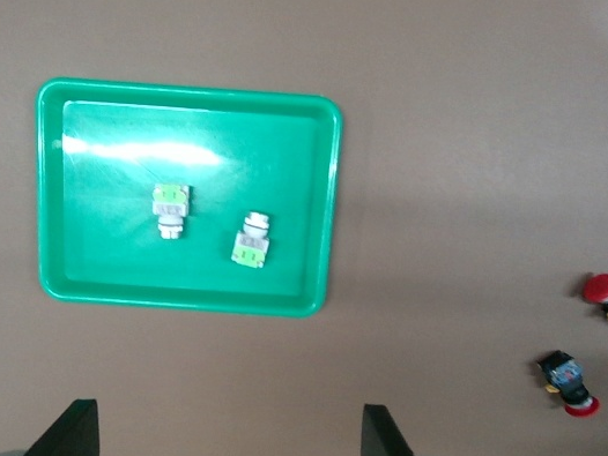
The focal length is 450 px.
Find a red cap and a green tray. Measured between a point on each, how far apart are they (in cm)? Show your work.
Red cap: pixel (603, 285), depth ≈ 53.0 cm
Green tray: pixel (251, 151), depth ≈ 51.9 cm
Offset across the image ≈ 44.8 cm
Depth offset = 53.0 - 51.9 = 1.1 cm
Straight-line distance = √(offset across the image² + depth offset²) = √(44.8² + 1.1²) = 44.8 cm
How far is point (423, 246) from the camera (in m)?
0.54
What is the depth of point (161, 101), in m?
0.50
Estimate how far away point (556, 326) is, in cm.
56.6
